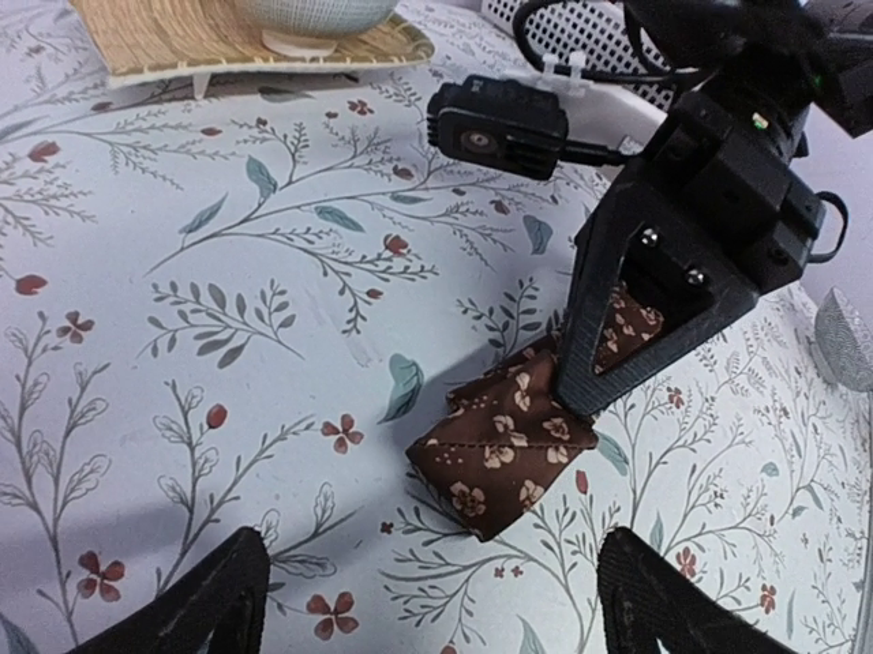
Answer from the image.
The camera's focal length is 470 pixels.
Looking at this wrist-camera photo, should the end effector go up or down to be pointed right at the bowl at <298, 27>? Tell me briefly.
=> Should be up.
What's the left-right separation from the fingertips to the bowl at <298, 27>? Tell me briefly.
=> Roughly 7.3 centimeters left for the bowl at <298, 27>.
Must the end effector translate rightward to align with the fabric at <495, 455>?
=> yep
How far in the gripper's pointing direction does the fabric at <495, 455> lie beyond the fingertips? Tell me briefly.
=> 3.7 centimeters more.
